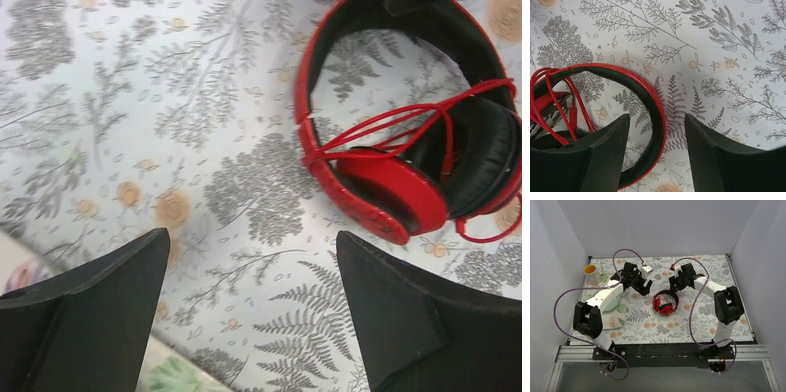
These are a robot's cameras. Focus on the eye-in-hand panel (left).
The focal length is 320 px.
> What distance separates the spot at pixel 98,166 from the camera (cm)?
approx. 27 centimetres
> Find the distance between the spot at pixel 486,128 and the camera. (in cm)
approx. 20 centimetres
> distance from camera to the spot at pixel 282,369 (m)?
approx. 0.30 metres
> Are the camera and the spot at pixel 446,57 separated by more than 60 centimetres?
no
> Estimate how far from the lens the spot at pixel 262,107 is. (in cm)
approx. 27 centimetres
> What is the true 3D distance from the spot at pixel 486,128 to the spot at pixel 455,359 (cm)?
approx. 19 centimetres
